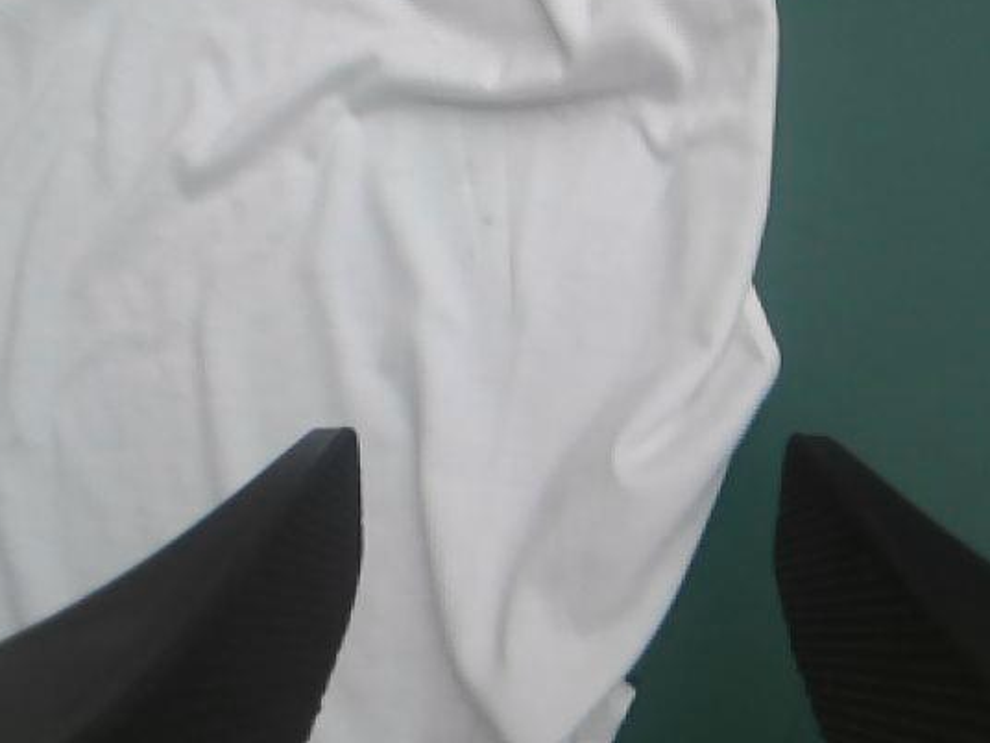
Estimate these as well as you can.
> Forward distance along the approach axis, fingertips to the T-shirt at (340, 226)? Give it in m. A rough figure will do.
0.24
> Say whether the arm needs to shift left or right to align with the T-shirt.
left
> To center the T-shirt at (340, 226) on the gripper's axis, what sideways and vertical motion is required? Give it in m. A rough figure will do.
0.09 to the left, 0.04 down
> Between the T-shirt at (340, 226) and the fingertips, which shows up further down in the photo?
the fingertips
